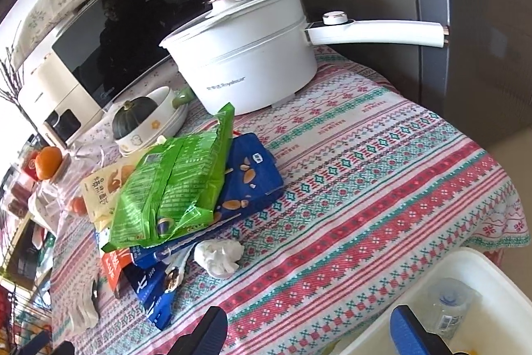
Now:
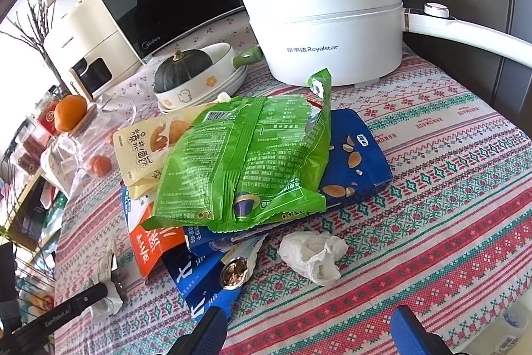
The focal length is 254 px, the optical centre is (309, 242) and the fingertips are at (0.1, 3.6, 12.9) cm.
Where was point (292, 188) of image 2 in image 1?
[190, 208]
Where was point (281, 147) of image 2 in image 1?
[187, 178]
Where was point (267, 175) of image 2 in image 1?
[176, 202]
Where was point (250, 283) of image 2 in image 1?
[183, 285]
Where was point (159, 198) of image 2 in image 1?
[112, 228]
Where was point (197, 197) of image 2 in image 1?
[136, 224]
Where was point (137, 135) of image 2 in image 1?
[98, 181]
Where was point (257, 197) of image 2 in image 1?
[171, 219]
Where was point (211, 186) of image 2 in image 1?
[142, 215]
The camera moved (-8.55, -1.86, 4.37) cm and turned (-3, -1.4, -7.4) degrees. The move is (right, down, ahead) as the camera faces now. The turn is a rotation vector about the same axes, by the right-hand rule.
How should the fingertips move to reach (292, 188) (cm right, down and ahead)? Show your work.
Match in image 1: (190, 208)
Lens distortion: too large to triangulate
Depth by eye ~ 16.8 cm
Right of the camera = (x - centre x) * depth / focal length = (292 - 309) * 16.8 / 254 = -1.1 cm
Down from the camera = (y - centre y) * depth / focal length = (188 - 242) * 16.8 / 254 = -3.6 cm
From the fingertips = (right, down, depth) - fingertips = (-1.1, -3.6, 16.8) - (0.1, 3.6, 12.9) = (-1.2, -7.2, 3.9) cm
Would closing now pinch that exact spot? no
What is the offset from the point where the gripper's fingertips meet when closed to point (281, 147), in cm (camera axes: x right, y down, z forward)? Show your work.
Match in image 1: (187, 178)
Lens distortion: too large to triangulate
Depth by eye ~ 18.1 cm
Right of the camera ~ -2.1 cm
Down from the camera ~ -7.2 cm
From the fingertips = (right, down, depth) - fingertips = (-2.1, -7.2, 18.1) - (0.1, 3.6, 12.9) = (-2.2, -10.8, 5.2) cm
Would closing now pinch that exact spot? no
